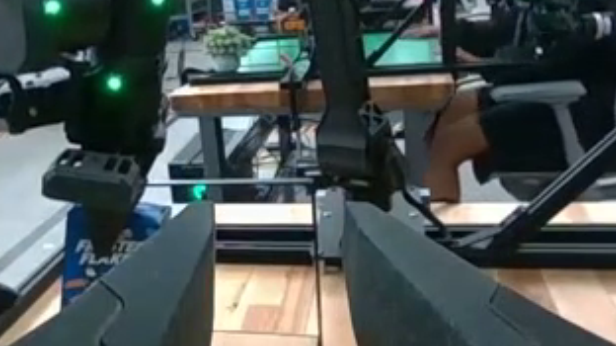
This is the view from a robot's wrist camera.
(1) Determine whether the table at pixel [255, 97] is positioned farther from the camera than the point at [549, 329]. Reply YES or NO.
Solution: YES
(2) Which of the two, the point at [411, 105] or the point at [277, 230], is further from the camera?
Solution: The point at [411, 105]
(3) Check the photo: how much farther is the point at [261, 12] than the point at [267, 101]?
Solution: 0.43 meters
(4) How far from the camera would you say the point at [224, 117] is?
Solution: 1.91 meters
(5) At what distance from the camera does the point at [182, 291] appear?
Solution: 0.07 meters
